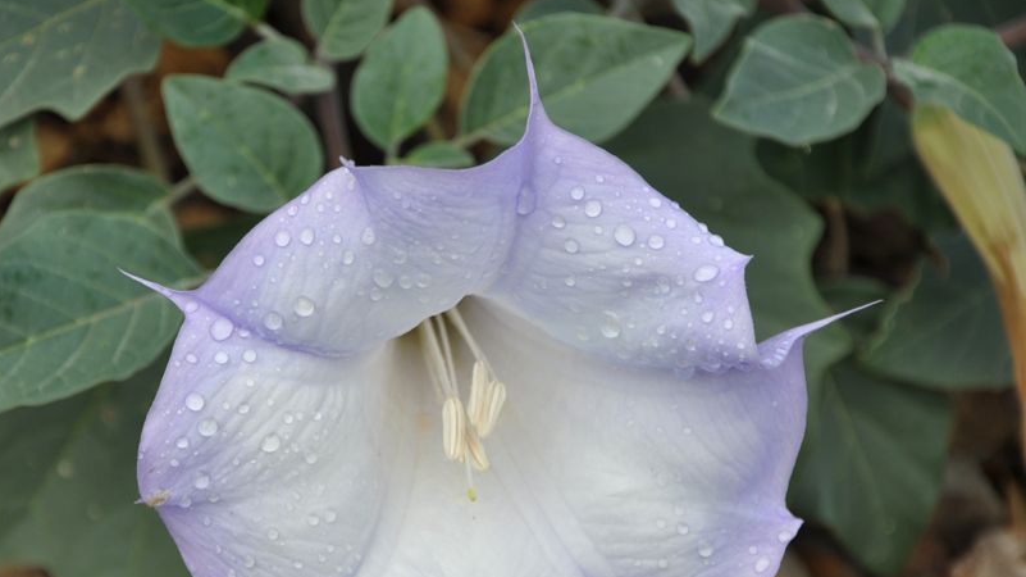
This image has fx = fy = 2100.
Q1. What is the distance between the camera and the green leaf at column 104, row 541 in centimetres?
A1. The camera sees the green leaf at column 104, row 541 at a depth of 49.8 cm.

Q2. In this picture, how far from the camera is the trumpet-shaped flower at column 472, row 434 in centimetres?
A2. The trumpet-shaped flower at column 472, row 434 appears at a camera distance of 43.0 cm.

